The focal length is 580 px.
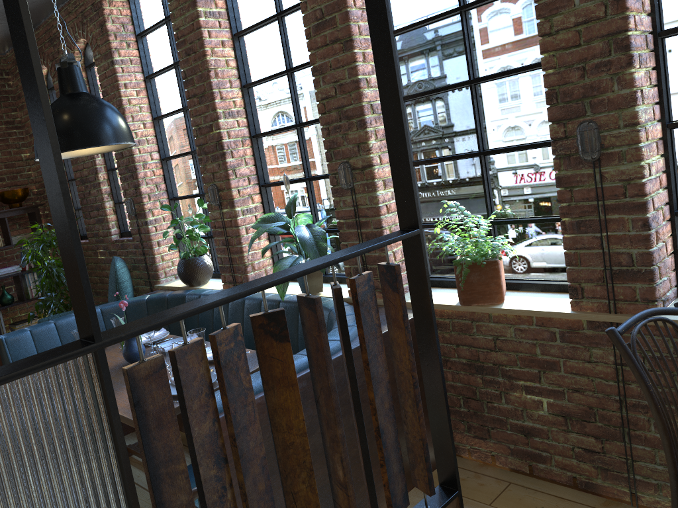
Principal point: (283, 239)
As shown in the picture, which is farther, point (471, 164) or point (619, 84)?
point (471, 164)

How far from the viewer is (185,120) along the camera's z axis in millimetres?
4558

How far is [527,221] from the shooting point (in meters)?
2.71

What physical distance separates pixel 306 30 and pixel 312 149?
784 millimetres

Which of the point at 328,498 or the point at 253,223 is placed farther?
the point at 253,223

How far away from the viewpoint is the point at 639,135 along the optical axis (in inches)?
81.7

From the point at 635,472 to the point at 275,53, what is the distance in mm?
2925

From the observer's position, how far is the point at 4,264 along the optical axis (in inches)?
246

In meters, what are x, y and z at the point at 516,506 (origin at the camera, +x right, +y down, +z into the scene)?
(1.00, 1.15, 2.50)

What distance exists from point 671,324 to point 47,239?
488cm

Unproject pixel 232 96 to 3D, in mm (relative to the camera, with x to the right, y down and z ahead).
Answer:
(-348, -957, 3909)

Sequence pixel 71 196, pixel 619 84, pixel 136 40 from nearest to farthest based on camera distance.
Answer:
pixel 619 84, pixel 136 40, pixel 71 196

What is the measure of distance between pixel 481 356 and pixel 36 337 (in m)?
2.90

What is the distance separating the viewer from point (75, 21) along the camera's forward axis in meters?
4.97

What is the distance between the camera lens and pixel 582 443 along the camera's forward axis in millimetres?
2469

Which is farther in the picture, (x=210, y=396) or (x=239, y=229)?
(x=239, y=229)

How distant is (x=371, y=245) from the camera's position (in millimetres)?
1127

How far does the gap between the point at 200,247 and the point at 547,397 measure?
9.47ft

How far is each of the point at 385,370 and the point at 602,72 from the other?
1598 mm

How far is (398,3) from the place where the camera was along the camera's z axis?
2997 millimetres

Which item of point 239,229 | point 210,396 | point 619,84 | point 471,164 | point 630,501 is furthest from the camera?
point 239,229

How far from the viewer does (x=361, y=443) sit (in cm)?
109

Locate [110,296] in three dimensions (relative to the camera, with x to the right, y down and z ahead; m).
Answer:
(-1.42, 0.47, 4.78)
